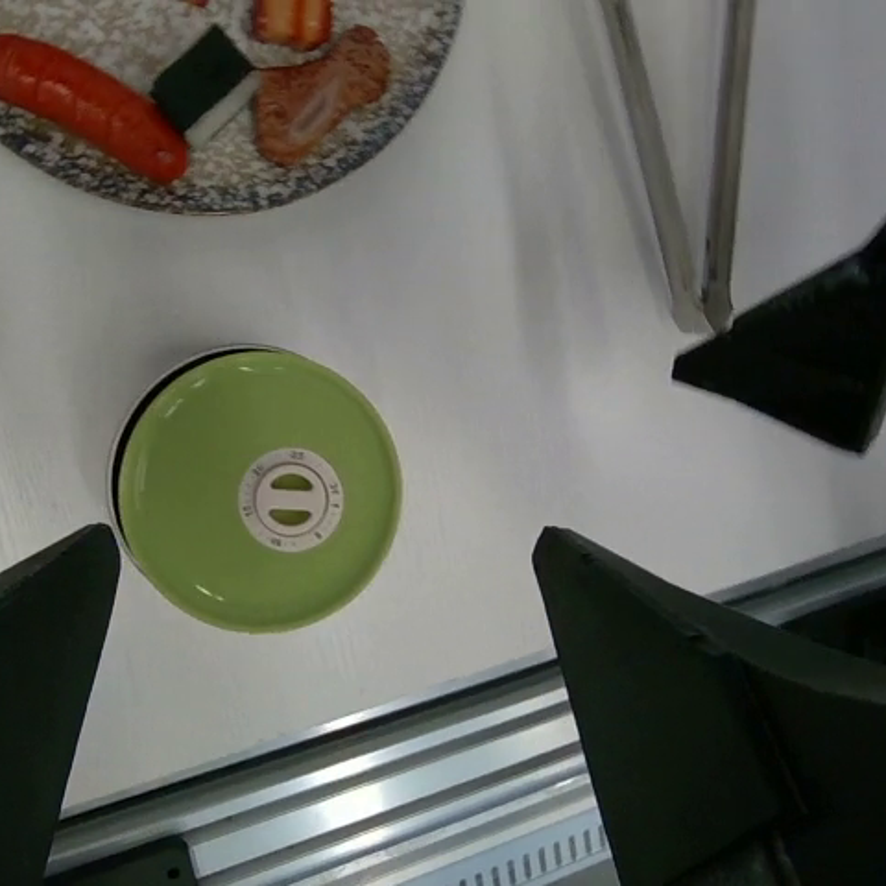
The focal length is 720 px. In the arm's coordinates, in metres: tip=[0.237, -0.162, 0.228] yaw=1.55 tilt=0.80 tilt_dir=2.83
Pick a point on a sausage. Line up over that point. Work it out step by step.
Sausage: at (76, 107)
Where the gripper would land: (228, 457)
Offset right in the image ≈ -0.057 m
Offset up in the image ≈ 0.141 m
Image right, in the arm's axes = (cos(yaw), sin(yaw)) = (cos(1.55), sin(1.55)) = (0.021, 1.000)
Image up, in the arm's axes = (-sin(yaw), cos(yaw)) = (-1.000, 0.021)
Move = offset right × image right + offset up × image up = -0.057 × (0.021, 1.000) + 0.141 × (-1.000, 0.021) = (-0.142, -0.054) m
Goal = tip + move = (0.237, -0.162) + (-0.142, -0.054) = (0.095, -0.216) m
Length of the move = √((-0.142)² + (-0.054)²) = 0.152 m
Lined up to begin with (within 0.02 m)? 0.152 ≥ 0.02, so no
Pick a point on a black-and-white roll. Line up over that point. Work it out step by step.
Black-and-white roll: at (205, 87)
Where the gripper would land: (228, 457)
Offset right in the image ≈ -0.006 m
Offset up in the image ≈ 0.149 m
Image right, in the arm's axes = (cos(yaw), sin(yaw)) = (cos(1.55), sin(1.55)) = (0.021, 1.000)
Image up, in the arm's axes = (-sin(yaw), cos(yaw)) = (-1.000, 0.021)
Move = offset right × image right + offset up × image up = -0.006 × (0.021, 1.000) + 0.149 × (-1.000, 0.021) = (-0.149, -0.003) m
Goal = tip + move = (0.237, -0.162) + (-0.149, -0.003) = (0.088, -0.165) m
Length of the move = √((-0.149)² + (-0.003)²) = 0.149 m
Lined up to begin with (within 0.02 m)? 0.149 ≥ 0.02, so no
